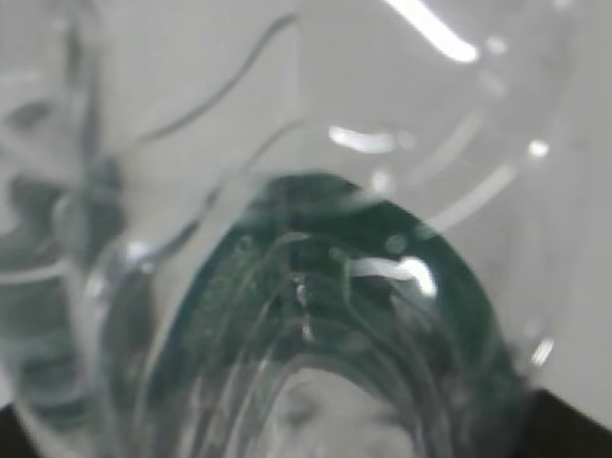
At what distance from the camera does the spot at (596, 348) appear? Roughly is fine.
35 cm
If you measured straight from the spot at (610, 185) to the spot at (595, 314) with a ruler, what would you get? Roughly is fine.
7 cm
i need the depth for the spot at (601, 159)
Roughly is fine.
35 cm
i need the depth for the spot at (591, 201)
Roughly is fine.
35 cm
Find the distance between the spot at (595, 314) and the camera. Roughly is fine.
35 cm
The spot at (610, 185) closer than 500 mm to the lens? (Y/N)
Y
